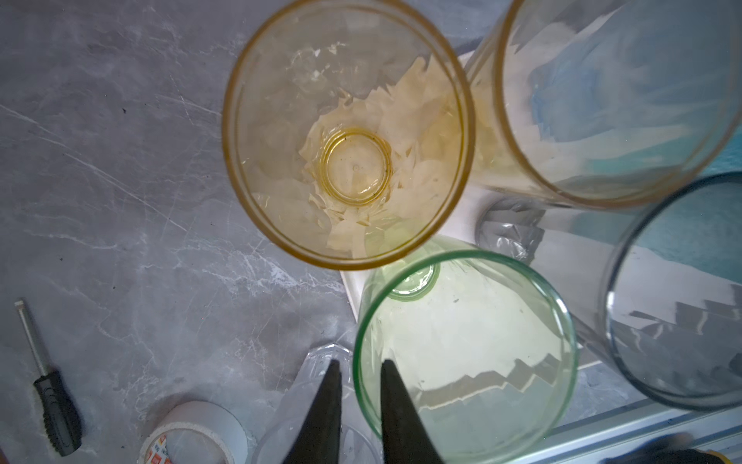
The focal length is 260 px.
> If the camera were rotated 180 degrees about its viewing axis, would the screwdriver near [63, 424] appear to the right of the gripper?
yes
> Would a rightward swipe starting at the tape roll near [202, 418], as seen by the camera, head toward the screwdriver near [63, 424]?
no
